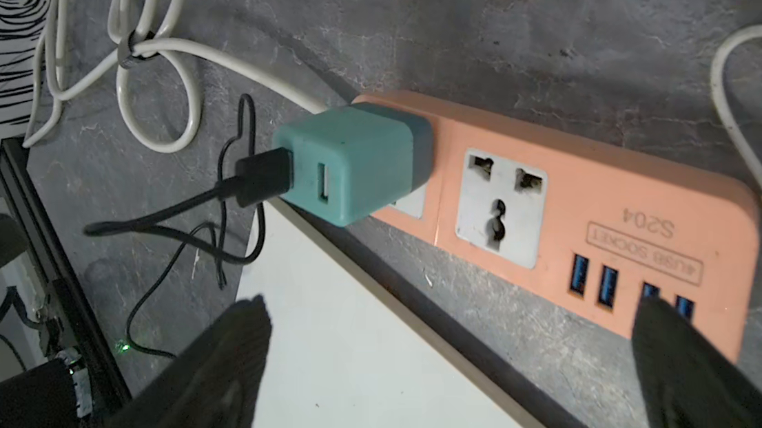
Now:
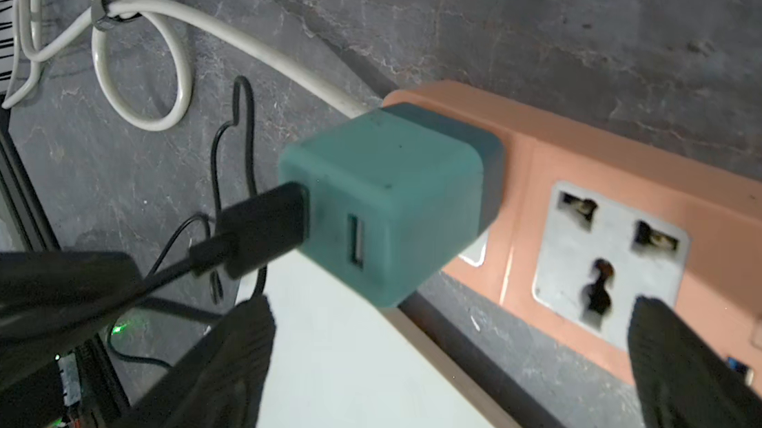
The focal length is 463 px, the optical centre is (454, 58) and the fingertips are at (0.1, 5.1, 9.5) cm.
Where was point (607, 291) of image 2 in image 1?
[502, 222]
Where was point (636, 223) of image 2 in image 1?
[516, 170]
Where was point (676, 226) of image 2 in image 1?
[540, 169]
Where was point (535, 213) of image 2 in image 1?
[455, 174]
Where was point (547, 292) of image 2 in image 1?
[465, 230]
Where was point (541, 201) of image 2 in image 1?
[458, 164]
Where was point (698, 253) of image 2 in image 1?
[553, 185]
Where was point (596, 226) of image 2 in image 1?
[492, 176]
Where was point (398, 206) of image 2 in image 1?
[350, 155]
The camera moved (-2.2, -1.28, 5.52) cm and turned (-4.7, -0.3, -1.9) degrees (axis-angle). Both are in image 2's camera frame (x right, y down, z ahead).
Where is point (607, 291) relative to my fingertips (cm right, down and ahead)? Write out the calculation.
In image 1: (502, 222)
Lens distortion: small
Corrected for the turn = (502, 222) rotated by (4.7, 0.3, 1.9) degrees = (499, 182)
Shift in y = 182 − 291 = -109 px
Pixels from centre = 182 − 58 = 124 px
Depth = (focal length × move down − pixels from centre × move ahead) / shift = (463 × (-1.28) − 124 × 5.52) / (-109) = (-592.64 − 684.48) / (-109) = -1277.12 / (-109) = 11.7 cm
Right of the camera ≈ 3.9 cm
Down from the camera ≈ 5.5 cm
From the fingertips = (right, down, depth) − fingertips = (3.9, 5.5, 11.7) − (0.1, 5.1, 9.5) = (3.8, 0.4, 2.2) cm
Between the fingers? no
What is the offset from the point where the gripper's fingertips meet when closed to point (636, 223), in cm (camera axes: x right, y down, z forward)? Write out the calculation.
In image 1: (516, 170)
Lens distortion: small
Corrected for the turn = (516, 170) rotated by (4.7, 0.3, 1.9) degrees = (514, 133)
Shift in x = 514 − 636 = -122 px
Pixels from centre = 514 − 454 = 60 px
Depth = (focal length × move right − pixels from centre × move ahead) / shift = (463 × (-2.2) − 60 × 5.52) / (-122) = (-1018.6 − 331.2) / (-122) = -1349.8 / (-122) = 11.1 cm
Right of the camera ≈ 4.4 cm
Down from the camera ≈ 3.7 cm
From the fingertips = (right, down, depth) − fingertips = (4.4, 3.7, 11.1) − (0.1, 5.1, 9.5) = (4.3, -1.4, 1.6) cm
Between the fingers? no
